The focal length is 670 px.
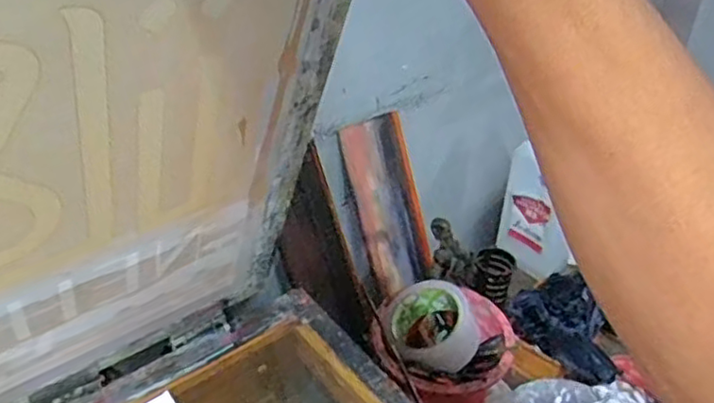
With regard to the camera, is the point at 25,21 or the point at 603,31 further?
the point at 25,21

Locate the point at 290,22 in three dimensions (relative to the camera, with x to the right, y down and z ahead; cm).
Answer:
(-4.0, -10.6, 39.7)

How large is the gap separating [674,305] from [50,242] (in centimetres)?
35.7

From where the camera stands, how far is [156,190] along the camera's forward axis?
1.460 ft

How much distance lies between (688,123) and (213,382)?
648mm

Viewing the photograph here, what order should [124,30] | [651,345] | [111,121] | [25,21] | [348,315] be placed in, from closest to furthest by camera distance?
[651,345], [25,21], [124,30], [111,121], [348,315]

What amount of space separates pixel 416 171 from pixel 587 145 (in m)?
0.669

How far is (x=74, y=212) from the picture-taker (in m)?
0.411

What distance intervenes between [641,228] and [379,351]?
0.521 metres

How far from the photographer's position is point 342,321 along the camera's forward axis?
79.5cm

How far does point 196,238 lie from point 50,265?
4.57 inches

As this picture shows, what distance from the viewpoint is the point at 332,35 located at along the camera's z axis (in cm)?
42.8

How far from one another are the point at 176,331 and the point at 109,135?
0.321 meters

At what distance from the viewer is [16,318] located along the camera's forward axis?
459 mm

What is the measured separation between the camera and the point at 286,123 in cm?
48.2

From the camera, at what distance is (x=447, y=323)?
0.751m

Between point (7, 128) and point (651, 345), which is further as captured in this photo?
point (7, 128)

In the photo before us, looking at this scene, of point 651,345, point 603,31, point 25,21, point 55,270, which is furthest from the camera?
point 55,270

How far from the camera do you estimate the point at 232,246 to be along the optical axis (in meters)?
0.580

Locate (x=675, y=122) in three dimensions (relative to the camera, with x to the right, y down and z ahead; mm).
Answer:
(97, -24, 203)

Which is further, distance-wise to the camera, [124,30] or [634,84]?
[124,30]

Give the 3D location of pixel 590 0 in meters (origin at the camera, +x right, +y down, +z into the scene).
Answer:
(0.067, -0.057, 0.191)

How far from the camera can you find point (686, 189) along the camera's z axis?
0.203 metres
